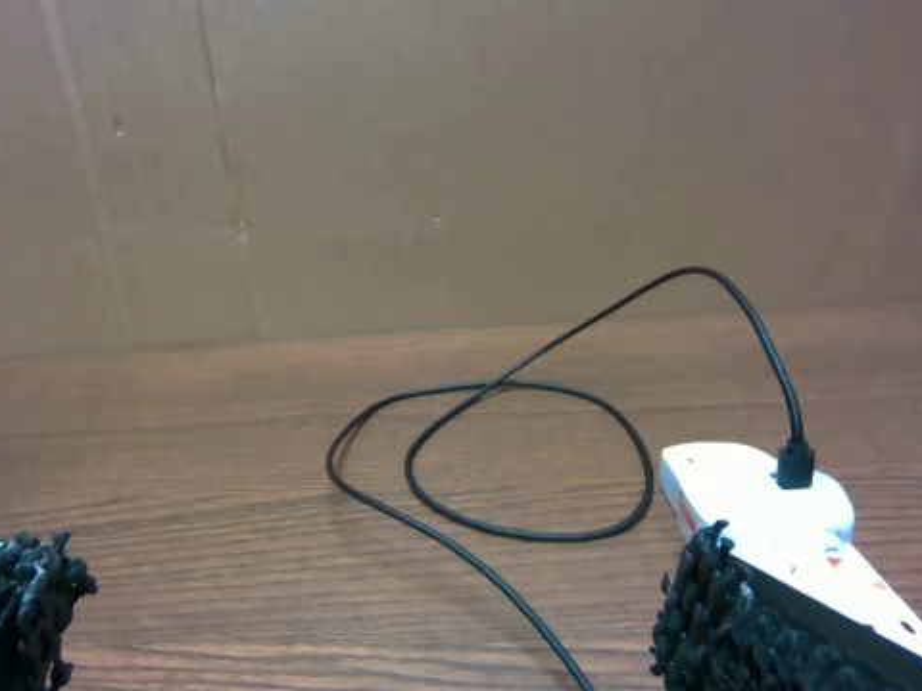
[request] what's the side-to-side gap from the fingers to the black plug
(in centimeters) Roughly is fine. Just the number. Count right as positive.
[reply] +20
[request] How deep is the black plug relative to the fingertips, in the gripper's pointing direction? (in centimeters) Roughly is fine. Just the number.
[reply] 17
